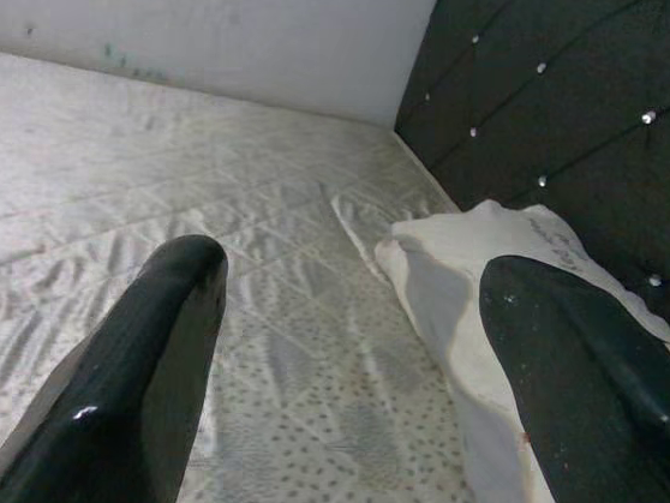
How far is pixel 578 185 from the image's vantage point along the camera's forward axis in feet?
2.730

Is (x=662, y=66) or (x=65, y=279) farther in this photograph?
(x=662, y=66)

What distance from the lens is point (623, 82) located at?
2.520ft

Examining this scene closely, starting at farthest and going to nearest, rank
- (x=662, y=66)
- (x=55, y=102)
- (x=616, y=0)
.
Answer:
(x=55, y=102), (x=616, y=0), (x=662, y=66)

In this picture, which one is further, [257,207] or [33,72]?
[33,72]

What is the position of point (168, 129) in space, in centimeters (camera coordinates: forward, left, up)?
(106.7, 36.8, 27.1)

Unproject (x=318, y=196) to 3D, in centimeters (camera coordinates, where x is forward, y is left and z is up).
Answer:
(100.6, 3.3, 11.4)

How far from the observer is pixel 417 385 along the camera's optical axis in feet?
2.120

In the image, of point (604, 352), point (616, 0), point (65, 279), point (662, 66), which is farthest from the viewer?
point (616, 0)

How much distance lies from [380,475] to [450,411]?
0.155 meters

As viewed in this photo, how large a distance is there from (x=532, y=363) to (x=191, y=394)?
0.059 m

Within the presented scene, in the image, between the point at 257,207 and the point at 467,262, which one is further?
the point at 257,207

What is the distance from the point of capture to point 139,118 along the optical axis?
107.0cm

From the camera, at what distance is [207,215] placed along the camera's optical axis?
0.825m

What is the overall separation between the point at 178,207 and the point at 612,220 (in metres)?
0.703

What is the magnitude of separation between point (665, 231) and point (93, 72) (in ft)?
4.167

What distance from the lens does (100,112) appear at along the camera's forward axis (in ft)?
3.393

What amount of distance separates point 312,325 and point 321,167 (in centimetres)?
54.1

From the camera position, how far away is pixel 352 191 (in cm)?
106.9

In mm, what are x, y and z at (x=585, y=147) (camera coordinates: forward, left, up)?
(825, -423, 177)

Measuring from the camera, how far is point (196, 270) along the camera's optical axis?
0.085 metres

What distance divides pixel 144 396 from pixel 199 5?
4.485 feet

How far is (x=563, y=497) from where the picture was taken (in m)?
0.077
